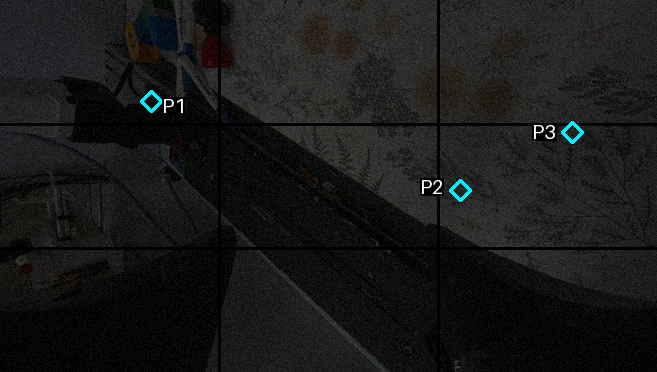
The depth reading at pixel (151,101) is 0.559 m.
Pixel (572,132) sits 0.217 m from the camera.
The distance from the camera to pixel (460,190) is 0.271 m.
